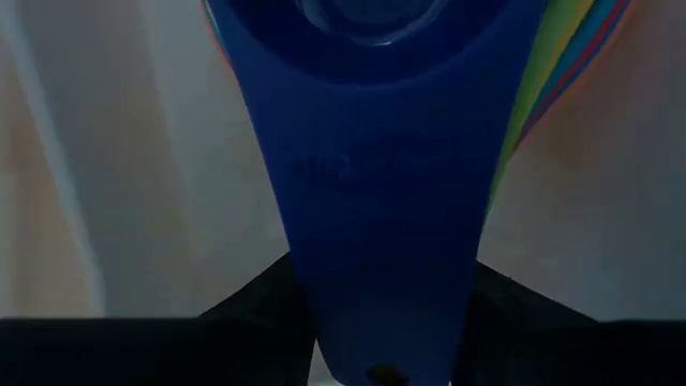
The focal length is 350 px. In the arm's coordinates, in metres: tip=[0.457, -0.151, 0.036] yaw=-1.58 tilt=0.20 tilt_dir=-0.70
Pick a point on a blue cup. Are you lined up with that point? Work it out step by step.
Blue cup: at (375, 226)
Spot straight below the gripper: (377, 256)
Offset right in the image ≈ -0.010 m
Offset up in the image ≈ 0.023 m
Image right, in the arm's axes = (cos(yaw), sin(yaw)) = (cos(-1.58), sin(-1.58)) = (-0.009, -1.000)
Image up, in the arm's axes = (-sin(yaw), cos(yaw)) = (1.000, -0.009)
Move = offset right · image right + offset up · image up = -0.010 · (-0.009, -1.000) + 0.023 · (1.000, -0.009) = (0.023, 0.010) m
Goal = tip + move = (0.457, -0.151) + (0.023, 0.010) = (0.480, -0.141) m
Distance to move = √(0.023² + 0.010²) = 0.025 m
Lined up (within 0.02 m)? 0.025 ≥ 0.02, so no
